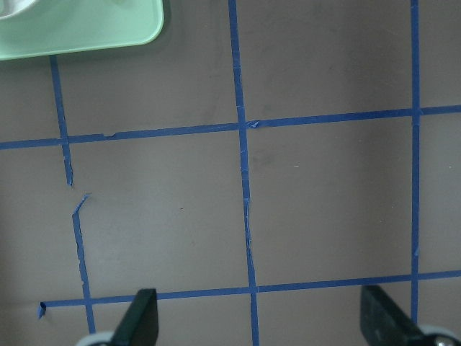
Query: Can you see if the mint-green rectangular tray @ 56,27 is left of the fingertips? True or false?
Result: True
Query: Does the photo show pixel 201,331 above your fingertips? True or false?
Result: False
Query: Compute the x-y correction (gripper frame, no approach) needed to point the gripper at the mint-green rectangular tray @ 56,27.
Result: Left by 24.3 cm, up by 22.0 cm
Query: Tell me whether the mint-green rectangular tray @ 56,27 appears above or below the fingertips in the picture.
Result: Above
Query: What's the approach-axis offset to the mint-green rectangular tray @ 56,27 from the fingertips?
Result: 29.6 cm
